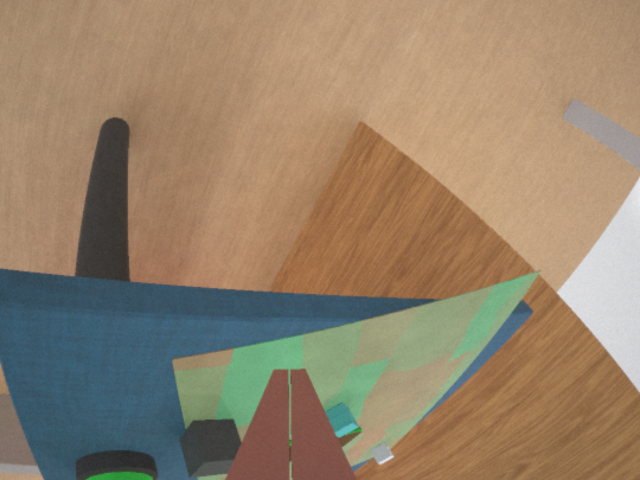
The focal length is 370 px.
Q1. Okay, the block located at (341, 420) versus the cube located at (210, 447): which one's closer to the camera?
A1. the cube

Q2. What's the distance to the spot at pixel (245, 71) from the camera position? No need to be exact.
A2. about 39 inches

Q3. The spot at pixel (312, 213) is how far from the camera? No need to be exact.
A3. about 56 inches

